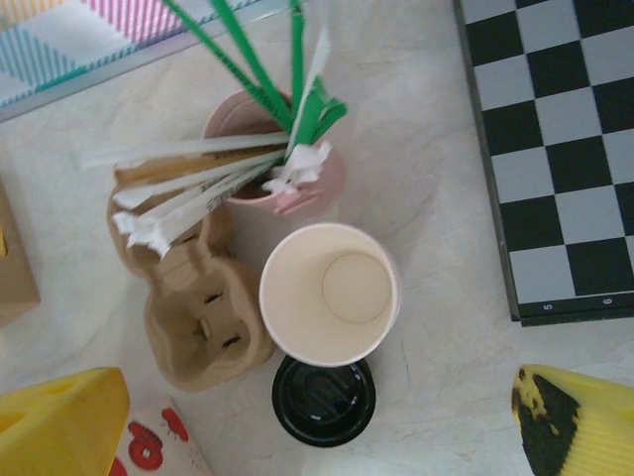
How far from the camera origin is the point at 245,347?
0.341 m

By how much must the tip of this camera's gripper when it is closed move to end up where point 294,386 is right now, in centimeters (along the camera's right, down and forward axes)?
(-1.8, 9.9, 26.1)

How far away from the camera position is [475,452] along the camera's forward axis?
0.339 meters

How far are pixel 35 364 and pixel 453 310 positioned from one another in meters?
0.508

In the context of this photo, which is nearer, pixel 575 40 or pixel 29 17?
pixel 575 40

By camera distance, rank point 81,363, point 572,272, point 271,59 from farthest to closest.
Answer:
point 81,363, point 271,59, point 572,272

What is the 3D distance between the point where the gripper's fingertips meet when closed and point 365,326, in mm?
234

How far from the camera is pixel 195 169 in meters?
0.297

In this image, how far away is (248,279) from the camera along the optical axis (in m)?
0.339

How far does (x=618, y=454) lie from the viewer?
2.42 inches

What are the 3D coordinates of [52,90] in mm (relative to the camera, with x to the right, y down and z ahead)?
(-365, -209, 542)

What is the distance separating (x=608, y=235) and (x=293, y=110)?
9.99 inches

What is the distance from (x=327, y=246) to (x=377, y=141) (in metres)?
0.147

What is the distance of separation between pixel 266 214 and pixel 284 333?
0.183m

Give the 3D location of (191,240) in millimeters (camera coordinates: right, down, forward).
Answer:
(-116, 1, 375)

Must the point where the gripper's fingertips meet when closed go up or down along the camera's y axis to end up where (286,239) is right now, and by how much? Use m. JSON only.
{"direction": "up", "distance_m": 0.035}

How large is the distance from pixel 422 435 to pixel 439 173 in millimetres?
243

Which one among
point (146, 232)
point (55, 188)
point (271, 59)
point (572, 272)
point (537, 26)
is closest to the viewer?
point (146, 232)

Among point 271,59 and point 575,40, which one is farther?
point 271,59

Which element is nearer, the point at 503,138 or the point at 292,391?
the point at 503,138

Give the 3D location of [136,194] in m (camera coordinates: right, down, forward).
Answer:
(-0.115, -0.029, 0.253)

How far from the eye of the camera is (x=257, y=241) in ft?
1.363

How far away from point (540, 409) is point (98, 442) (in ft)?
0.308

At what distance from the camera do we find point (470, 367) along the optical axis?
0.346m

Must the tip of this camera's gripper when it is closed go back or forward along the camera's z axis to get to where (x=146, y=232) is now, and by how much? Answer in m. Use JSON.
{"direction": "forward", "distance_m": 0.141}

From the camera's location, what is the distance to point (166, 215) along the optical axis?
9.47 inches

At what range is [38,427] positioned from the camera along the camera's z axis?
0.065 m
